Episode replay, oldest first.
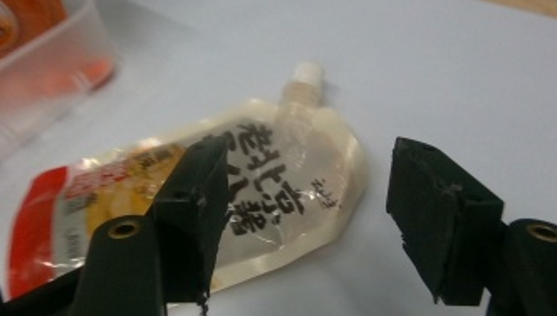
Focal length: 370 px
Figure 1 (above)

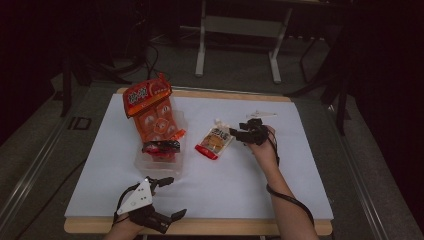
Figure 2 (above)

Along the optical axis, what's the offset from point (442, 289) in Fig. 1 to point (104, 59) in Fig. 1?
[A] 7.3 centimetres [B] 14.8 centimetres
B
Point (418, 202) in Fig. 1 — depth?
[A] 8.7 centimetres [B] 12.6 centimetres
A
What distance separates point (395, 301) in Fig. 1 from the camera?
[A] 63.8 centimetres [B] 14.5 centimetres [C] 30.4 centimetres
B
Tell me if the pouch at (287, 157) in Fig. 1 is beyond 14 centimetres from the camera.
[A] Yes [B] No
A
